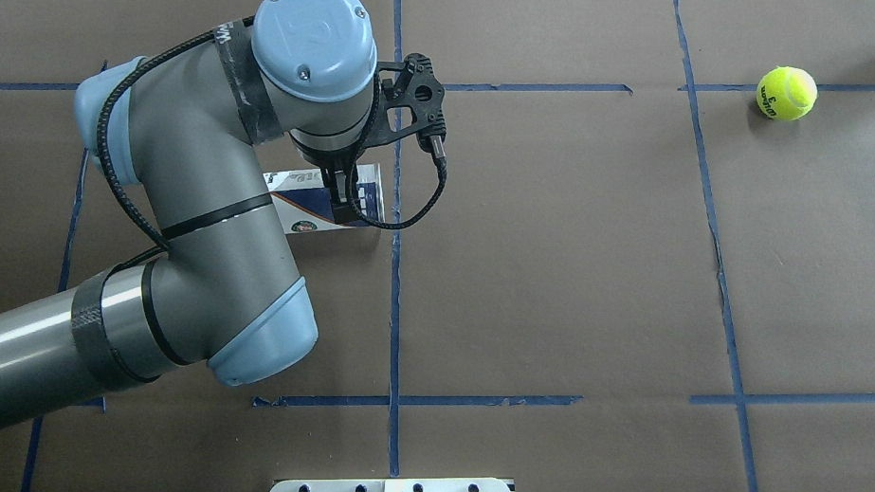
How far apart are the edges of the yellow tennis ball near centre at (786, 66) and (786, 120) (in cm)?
6.9
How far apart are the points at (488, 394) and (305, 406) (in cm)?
20.9
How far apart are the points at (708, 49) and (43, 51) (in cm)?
91.7
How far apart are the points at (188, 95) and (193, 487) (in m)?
0.506
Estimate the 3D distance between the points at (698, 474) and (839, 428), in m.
0.176
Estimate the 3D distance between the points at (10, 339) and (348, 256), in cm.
43.3
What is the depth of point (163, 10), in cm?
93.5
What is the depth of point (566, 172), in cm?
85.6
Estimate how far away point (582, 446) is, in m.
0.740
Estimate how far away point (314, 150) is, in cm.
55.7
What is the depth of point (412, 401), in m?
0.758
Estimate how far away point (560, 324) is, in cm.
78.8
